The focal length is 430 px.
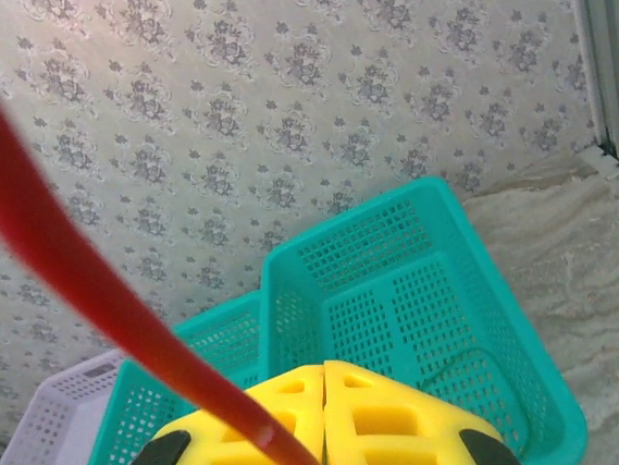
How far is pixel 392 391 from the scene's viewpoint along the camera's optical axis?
0.08 m

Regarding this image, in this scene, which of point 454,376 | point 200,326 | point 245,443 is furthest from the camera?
point 200,326

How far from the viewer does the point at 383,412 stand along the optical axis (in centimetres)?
7.2

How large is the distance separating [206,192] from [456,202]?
0.32 metres

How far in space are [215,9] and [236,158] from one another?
17.4 cm

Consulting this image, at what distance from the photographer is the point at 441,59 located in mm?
489

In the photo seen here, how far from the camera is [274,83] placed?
48.8 centimetres

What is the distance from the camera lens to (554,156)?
1.906 ft

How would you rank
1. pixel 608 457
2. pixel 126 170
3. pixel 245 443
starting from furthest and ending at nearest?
1. pixel 126 170
2. pixel 608 457
3. pixel 245 443

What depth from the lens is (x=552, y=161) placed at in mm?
577

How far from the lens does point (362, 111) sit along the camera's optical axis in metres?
0.52

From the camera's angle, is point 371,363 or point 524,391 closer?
point 524,391

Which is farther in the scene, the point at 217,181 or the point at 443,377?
the point at 217,181

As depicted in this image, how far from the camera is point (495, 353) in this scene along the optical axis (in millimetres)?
432

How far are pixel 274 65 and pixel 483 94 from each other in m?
0.26

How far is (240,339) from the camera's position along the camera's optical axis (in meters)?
0.60

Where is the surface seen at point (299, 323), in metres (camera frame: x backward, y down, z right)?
(-0.550, 0.117, -0.012)

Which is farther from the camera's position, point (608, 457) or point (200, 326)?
point (200, 326)

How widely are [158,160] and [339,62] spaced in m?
0.25

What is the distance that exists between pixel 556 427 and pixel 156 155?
0.49 meters

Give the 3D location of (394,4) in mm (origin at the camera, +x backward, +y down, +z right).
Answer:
(-449, -246, 92)

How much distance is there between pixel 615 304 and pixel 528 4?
335 mm

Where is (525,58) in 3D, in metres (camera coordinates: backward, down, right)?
(-0.498, -0.210, 0.261)
